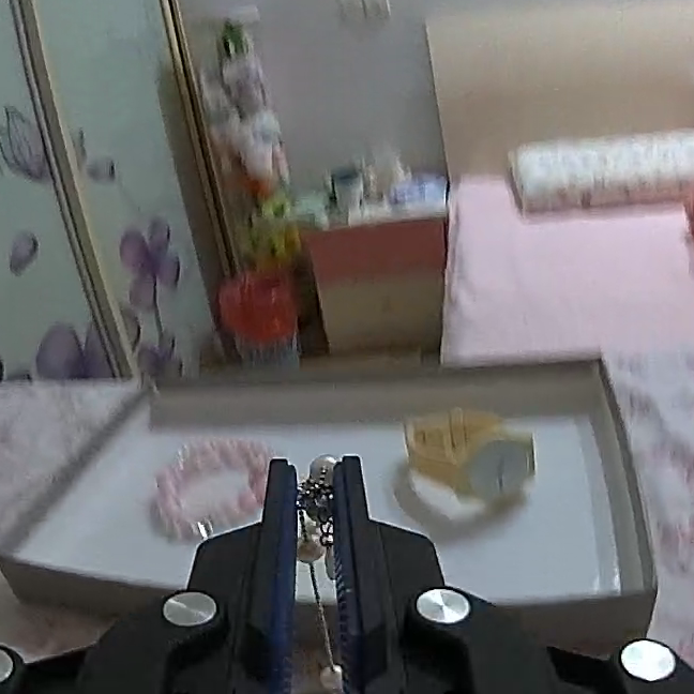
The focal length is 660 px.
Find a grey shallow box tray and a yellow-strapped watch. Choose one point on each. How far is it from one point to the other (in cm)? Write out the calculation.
Grey shallow box tray: pixel (622, 479), depth: about 30.6 cm
Yellow-strapped watch: pixel (470, 454), depth: about 32.5 cm
Offset across the image: about 8.0 cm
Depth offset = 32.5 - 30.6 = 1.9 cm
Straight-line distance = sqrt(offset across the image^2 + depth offset^2) = sqrt(8.0^2 + 1.9^2) = 8.2 cm
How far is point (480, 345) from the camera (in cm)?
118.1
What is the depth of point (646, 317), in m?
1.135
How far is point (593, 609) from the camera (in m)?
0.224
